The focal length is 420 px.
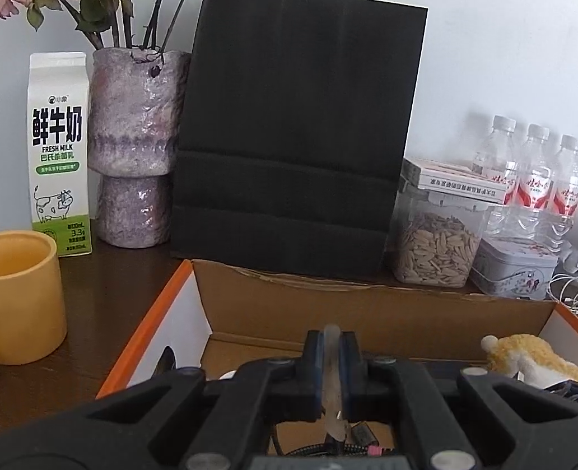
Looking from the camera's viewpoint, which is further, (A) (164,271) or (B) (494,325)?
(A) (164,271)

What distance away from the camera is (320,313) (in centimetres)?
33.1

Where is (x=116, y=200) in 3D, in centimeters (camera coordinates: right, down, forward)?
(-21.2, -4.2, 48.1)

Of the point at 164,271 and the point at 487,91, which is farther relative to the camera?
the point at 487,91

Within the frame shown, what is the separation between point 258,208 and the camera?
0.478 metres

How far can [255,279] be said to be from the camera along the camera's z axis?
324 millimetres

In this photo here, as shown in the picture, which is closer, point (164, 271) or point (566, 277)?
point (164, 271)

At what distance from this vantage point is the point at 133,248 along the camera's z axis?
0.500m

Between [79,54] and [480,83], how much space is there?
0.531 m

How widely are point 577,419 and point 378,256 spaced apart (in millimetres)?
432

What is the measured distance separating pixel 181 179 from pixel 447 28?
410 millimetres

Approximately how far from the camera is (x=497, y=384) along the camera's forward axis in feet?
0.264

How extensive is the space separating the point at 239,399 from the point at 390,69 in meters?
0.417

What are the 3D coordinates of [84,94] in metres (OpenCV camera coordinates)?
(-0.227, -0.152, 0.402)

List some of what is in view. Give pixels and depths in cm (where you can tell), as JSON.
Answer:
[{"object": "slim translucent stick", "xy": [333, 391]}, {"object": "cardboard box", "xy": [380, 307], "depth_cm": 32.6}]

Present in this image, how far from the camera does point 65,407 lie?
0.792ft

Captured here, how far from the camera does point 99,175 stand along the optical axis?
0.498 meters

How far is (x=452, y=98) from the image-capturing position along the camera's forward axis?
1.763ft
